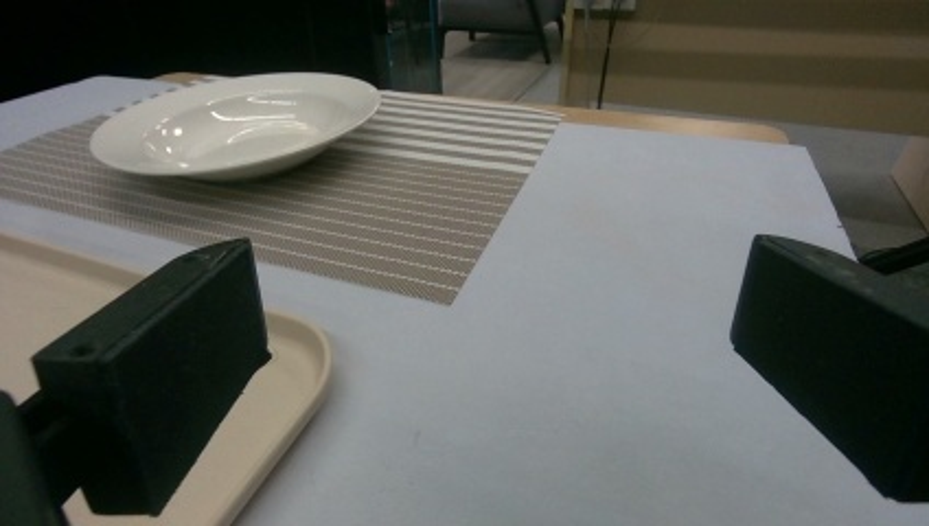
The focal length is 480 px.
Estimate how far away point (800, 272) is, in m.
0.069
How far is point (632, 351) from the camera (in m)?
0.208
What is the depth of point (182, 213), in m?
0.321
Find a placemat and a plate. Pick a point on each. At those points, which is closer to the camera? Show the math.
Placemat: pixel (377, 218), depth ≈ 30.7 cm
Plate: pixel (231, 128), depth ≈ 42.0 cm
Depths: 30.7 < 42.0
Closer: placemat
